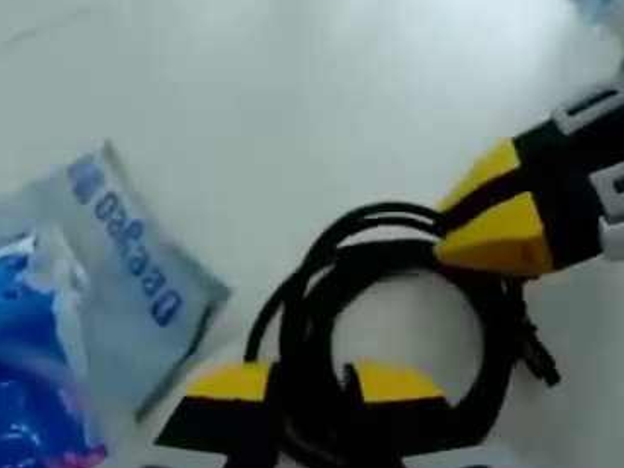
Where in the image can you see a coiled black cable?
[407,321]

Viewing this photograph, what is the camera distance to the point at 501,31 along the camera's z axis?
38.7 centimetres

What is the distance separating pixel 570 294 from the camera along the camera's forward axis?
0.547 feet

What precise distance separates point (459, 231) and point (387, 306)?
0.04 m

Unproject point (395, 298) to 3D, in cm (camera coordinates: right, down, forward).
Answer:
(3.6, 2.8, 15.1)

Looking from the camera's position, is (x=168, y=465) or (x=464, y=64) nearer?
(x=168, y=465)

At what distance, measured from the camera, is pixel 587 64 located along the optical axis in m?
0.44

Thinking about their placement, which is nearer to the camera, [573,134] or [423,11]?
[573,134]

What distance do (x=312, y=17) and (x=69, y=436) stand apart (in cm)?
33.5

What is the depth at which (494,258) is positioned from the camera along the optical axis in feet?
0.40

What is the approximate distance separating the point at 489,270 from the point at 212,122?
15.6 cm

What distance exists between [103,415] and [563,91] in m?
0.48

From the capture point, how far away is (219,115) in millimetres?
191

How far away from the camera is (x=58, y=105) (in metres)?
0.18

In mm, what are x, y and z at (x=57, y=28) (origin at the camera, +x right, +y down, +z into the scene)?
(-231, -180, 227)

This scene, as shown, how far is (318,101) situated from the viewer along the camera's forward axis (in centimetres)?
21.3

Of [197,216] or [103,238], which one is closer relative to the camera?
[103,238]

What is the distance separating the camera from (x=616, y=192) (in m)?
0.09
